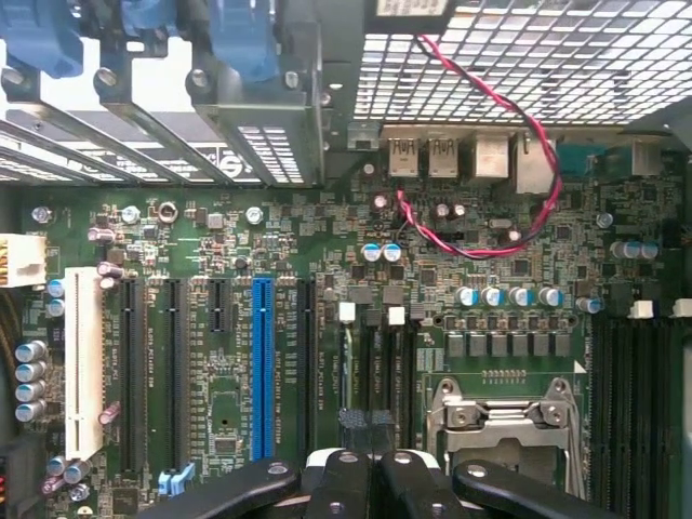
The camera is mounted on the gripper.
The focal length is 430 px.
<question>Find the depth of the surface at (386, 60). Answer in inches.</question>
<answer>4.6</answer>
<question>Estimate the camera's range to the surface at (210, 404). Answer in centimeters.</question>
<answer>20.6</answer>
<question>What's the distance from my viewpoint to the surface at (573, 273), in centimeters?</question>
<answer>21.1</answer>
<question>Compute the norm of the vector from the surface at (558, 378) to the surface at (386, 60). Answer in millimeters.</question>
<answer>175</answer>
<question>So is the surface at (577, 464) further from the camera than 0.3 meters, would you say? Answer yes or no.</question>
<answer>no</answer>
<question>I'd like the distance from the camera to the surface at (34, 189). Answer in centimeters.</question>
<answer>20.2</answer>
